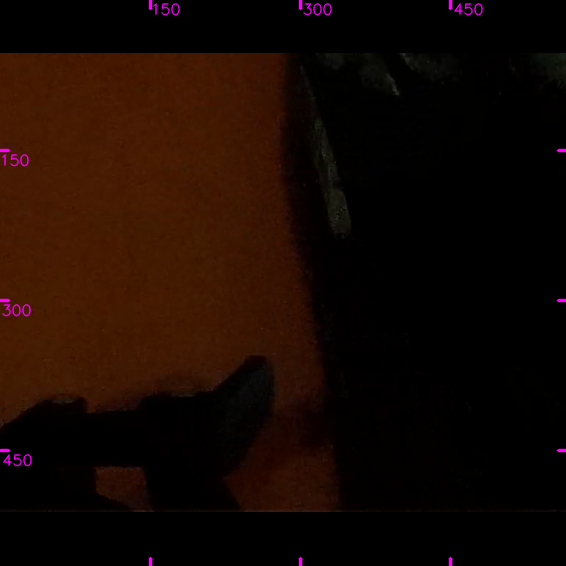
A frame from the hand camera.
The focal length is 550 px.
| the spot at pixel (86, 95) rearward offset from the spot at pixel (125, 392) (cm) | 5.1 |
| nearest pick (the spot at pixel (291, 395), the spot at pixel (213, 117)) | spot at pixel (291, 395) |
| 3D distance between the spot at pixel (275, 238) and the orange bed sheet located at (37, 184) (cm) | 10.6 |
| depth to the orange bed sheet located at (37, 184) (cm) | 21.8 |
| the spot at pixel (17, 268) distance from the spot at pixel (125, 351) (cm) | 5.8 |
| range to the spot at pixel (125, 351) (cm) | 19.6 |
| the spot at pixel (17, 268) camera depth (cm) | 20.2 |
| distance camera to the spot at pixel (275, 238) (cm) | 22.2 |
